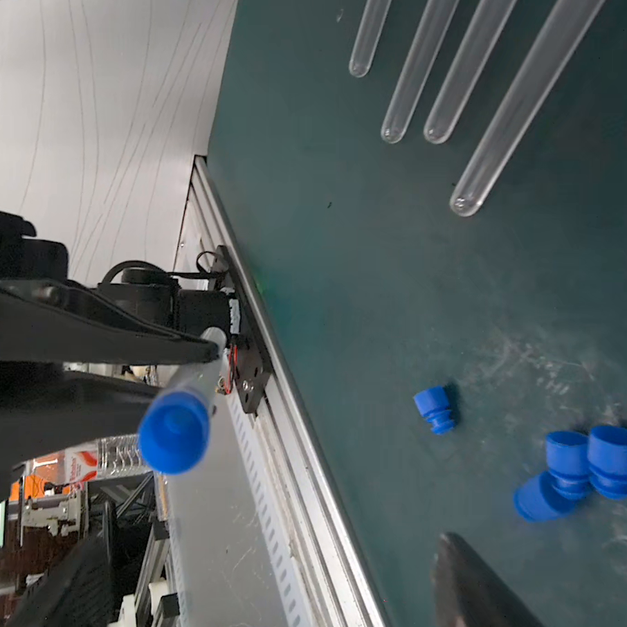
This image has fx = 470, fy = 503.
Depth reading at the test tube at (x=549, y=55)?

7.8 inches.

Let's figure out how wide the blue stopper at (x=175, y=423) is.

0.6 inches.

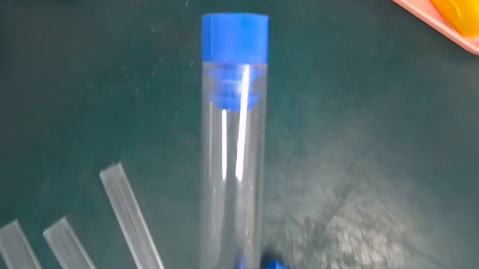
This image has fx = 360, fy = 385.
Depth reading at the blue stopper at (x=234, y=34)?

3.1 inches.

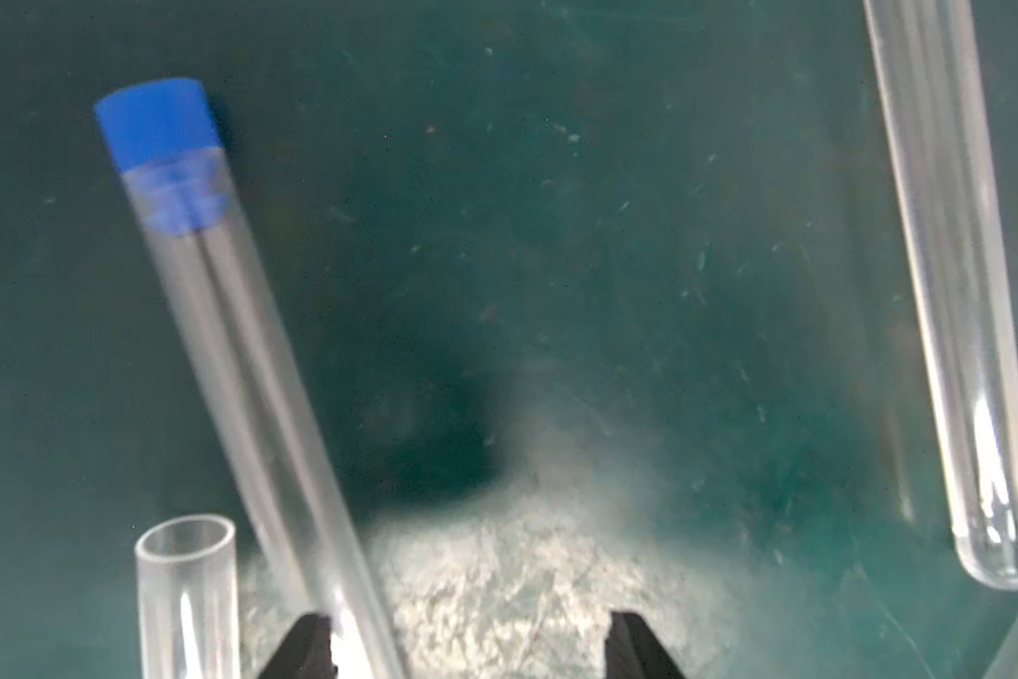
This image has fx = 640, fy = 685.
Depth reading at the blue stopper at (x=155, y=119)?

4.1 inches.

